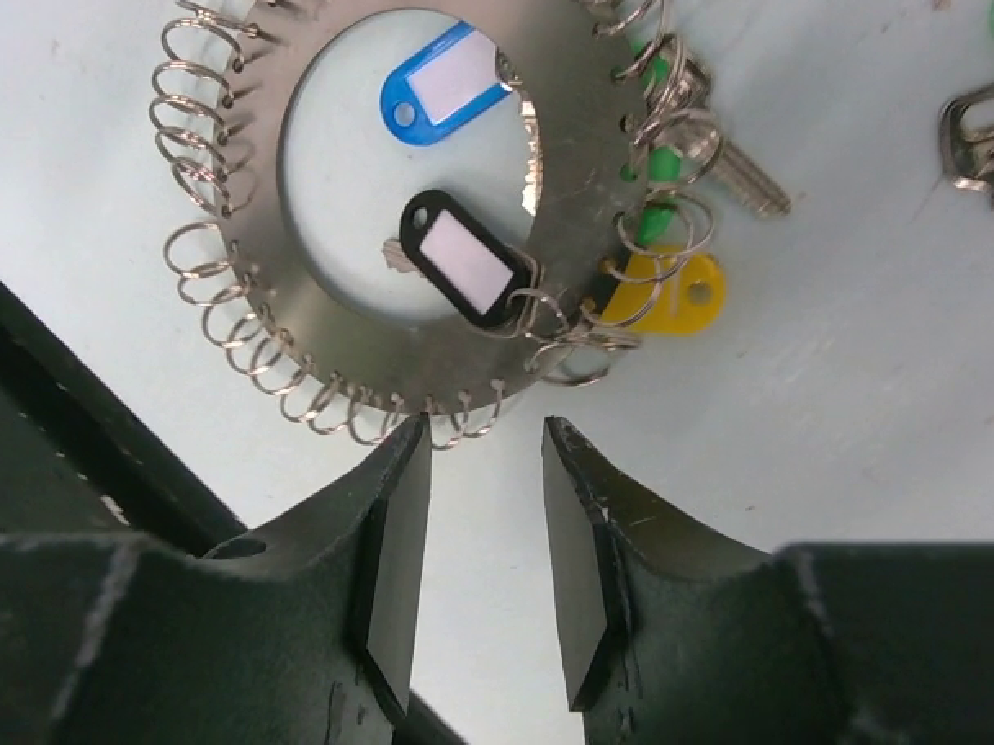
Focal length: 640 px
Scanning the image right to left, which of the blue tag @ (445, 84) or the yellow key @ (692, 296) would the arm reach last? The blue tag.
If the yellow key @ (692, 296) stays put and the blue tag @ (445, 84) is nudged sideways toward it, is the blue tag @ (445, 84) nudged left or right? Right.
